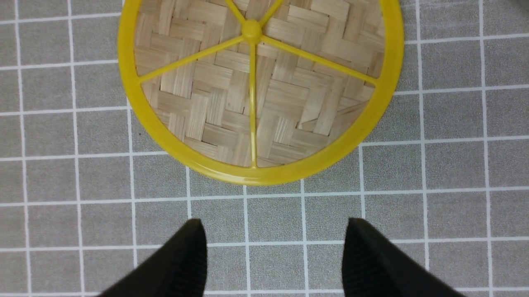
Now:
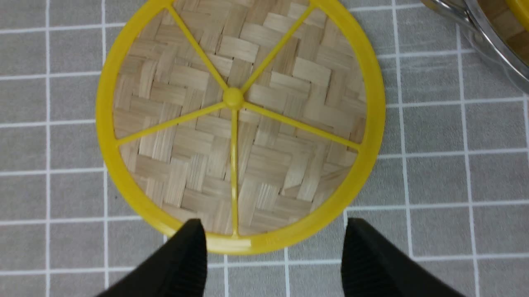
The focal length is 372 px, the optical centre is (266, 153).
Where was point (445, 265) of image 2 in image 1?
[457, 197]
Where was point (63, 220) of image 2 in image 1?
[90, 156]
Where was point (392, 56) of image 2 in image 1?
out of view
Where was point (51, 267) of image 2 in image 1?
[81, 198]
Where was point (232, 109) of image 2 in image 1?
[251, 42]
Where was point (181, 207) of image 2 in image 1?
[202, 141]
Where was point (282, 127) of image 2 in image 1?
[300, 61]
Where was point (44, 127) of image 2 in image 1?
[68, 67]
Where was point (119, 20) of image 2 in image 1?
out of view
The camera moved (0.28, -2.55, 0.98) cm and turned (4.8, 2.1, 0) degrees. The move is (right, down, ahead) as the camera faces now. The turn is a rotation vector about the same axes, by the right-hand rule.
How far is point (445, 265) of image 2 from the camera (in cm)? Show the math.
Match in image 1: (457, 197)
Lens distortion: small
Without the rotation = (457, 197) rotated by (-4.8, -2.1, 0) degrees = (442, 228)
Shift in y = 228 − 265 = -37 px
Pixels from centre = 228 − 153 = 75 px
Depth = (focal length × move down − pixels from centre × move ahead) / shift = (372 × (-2.55) − 75 × 0.98) / (-37) = (-948.6 − 73.5) / (-37) = -1022.1 / (-37) = 27.6 cm
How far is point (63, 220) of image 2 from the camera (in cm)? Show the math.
Match in image 1: (90, 156)
Lens distortion: small
Without the rotation = (90, 156) rotated by (-4.8, -2.1, 0) degrees = (72, 188)
Shift in y = 188 − 220 = -32 px
Pixels from centre = 188 − 153 = 35 px
Depth = (focal length × move down − pixels from centre × move ahead) / shift = (372 × (-2.55) − 35 × 0.98) / (-32) = (-948.6 − 34.3) / (-32) = -982.9 / (-32) = 30.7 cm
